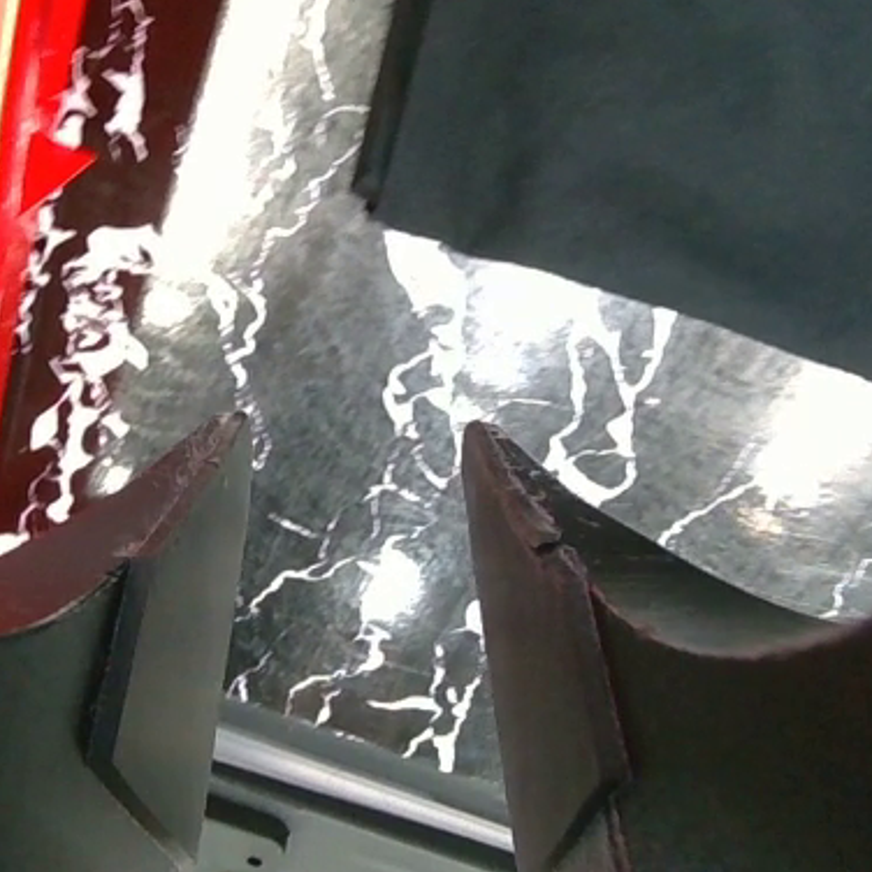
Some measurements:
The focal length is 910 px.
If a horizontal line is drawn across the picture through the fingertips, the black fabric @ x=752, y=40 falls above it.
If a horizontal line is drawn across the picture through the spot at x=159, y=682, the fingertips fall above it.
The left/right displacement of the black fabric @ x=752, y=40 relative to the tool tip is 8.8 centimeters to the right.
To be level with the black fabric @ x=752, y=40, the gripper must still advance 9.9 centimeters.
